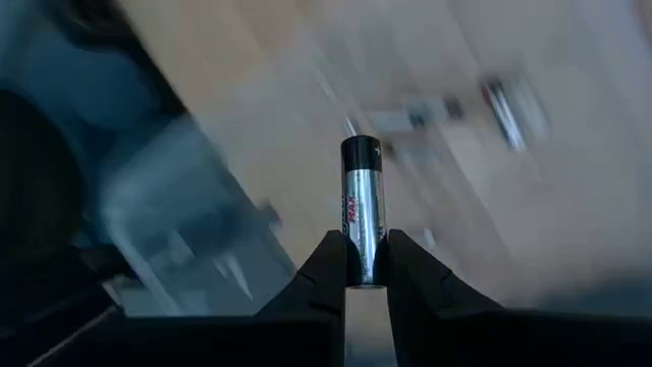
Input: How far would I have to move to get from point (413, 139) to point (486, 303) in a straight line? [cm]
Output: About 21.7 cm.
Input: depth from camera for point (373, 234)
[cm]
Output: About 9.8 cm.
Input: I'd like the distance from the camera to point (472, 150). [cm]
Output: About 25.5 cm.
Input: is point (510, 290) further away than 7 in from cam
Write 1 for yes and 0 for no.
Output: 1
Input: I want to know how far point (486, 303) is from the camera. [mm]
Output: About 61 mm.
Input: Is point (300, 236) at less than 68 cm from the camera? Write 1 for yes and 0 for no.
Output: 1
